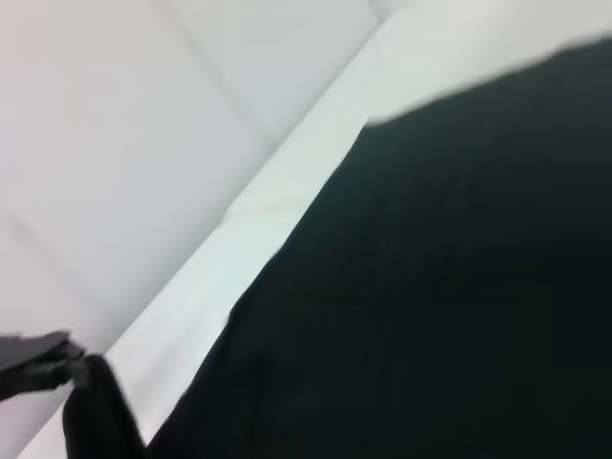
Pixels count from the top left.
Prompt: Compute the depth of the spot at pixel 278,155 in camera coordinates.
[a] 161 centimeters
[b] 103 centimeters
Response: b

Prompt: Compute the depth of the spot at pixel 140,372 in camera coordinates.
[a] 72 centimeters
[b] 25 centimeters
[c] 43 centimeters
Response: a

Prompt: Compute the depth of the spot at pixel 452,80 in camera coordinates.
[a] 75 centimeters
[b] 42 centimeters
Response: a

